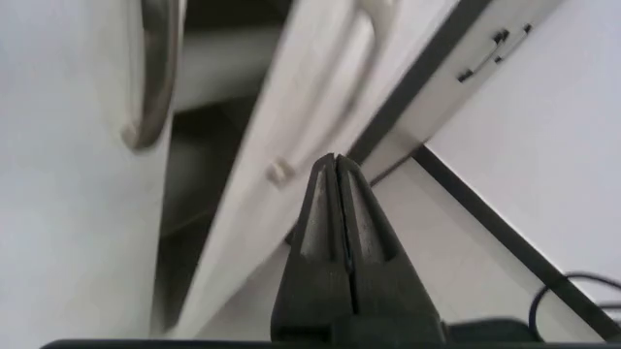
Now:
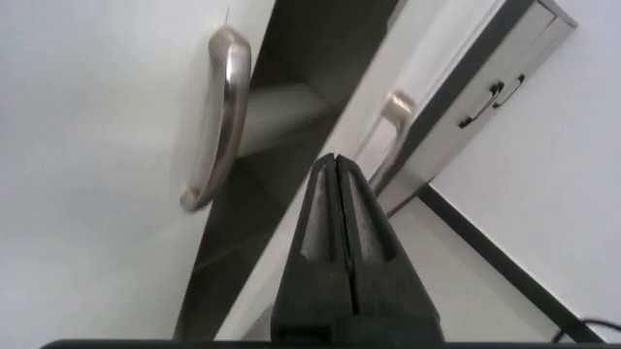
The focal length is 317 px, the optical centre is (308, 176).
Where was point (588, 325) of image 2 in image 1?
[571, 279]
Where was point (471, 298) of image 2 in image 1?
[461, 257]
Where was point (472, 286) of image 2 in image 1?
[463, 246]
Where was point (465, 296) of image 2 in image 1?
[456, 255]
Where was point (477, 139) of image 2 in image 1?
[477, 97]
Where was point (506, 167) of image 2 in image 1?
[504, 126]
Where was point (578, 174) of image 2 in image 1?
[578, 134]
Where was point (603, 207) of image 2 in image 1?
[599, 168]
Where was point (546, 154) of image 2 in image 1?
[547, 113]
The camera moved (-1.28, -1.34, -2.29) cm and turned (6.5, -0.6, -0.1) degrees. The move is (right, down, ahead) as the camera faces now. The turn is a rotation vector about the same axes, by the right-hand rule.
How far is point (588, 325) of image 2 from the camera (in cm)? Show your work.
Match in image 1: (571, 279)
Lens distortion: small
With the camera's turn undone = (571, 279) rotated by (-6.5, 0.6, 0.1) degrees = (589, 322)
Disparity in y = 322 - 325 = -3 px, too small to triangulate
Estimated depth ~ 97.9 cm
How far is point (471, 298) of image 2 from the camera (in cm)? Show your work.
Match in image 1: (461, 257)
Lens distortion: small
With the camera's turn undone = (461, 257) rotated by (-6.5, 0.6, 0.1) degrees = (471, 297)
Disparity in y = 297 - 298 = -1 px, too small to triangulate
Estimated depth ~ 99.4 cm
